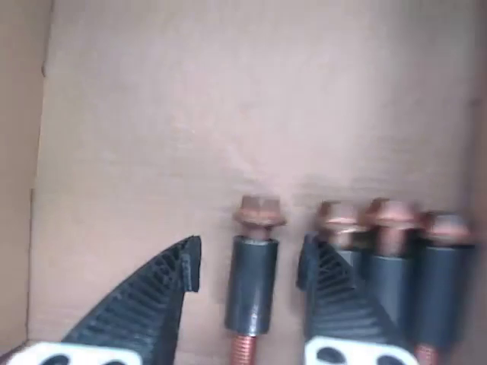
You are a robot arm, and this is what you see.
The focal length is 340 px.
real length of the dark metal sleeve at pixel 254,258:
3.3 cm
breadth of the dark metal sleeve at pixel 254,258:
1.6 cm
